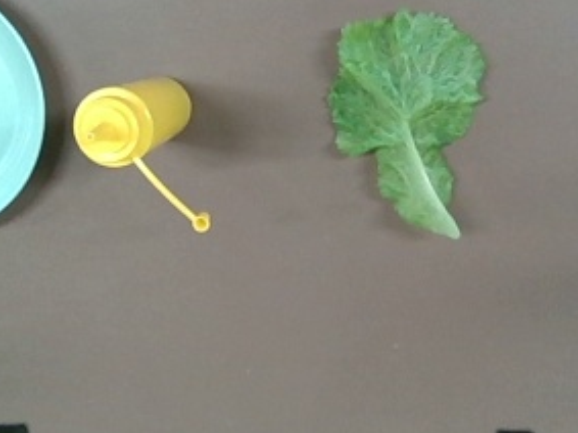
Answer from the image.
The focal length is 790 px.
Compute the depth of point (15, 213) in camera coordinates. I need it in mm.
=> 634 millimeters
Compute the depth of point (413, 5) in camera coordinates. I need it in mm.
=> 580 millimeters
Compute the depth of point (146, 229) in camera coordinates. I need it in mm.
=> 632 millimeters
